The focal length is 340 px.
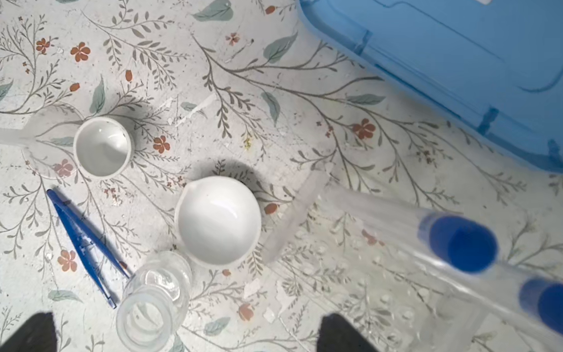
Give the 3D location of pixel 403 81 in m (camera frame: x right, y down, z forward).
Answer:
(0.087, -0.070, 0.289)

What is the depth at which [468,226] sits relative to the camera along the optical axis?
131 millimetres

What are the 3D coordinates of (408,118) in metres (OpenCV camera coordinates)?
(0.093, -0.044, 0.300)

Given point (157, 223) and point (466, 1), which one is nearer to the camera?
point (157, 223)

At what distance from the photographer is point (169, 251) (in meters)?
0.272

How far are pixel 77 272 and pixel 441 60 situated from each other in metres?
0.331

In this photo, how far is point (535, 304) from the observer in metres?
0.146

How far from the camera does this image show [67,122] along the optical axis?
0.832 ft

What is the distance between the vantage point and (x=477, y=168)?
310 millimetres

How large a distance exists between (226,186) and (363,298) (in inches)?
5.28

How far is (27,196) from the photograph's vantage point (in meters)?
0.251

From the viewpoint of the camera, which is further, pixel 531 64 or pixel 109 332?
pixel 531 64

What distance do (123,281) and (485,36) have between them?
1.099 feet

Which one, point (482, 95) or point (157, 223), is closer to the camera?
point (157, 223)

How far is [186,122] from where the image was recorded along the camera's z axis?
0.271 m

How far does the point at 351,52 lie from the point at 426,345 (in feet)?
0.699

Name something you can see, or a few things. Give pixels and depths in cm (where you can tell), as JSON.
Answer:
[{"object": "clear blue-capped test tubes", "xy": [460, 242]}, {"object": "blue plastic tweezers", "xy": [78, 238], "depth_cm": 25.7}, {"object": "larger round white dish", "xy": [217, 218], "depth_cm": 26.6}, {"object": "small clear glass flask", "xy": [150, 306]}]

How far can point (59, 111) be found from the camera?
0.826ft
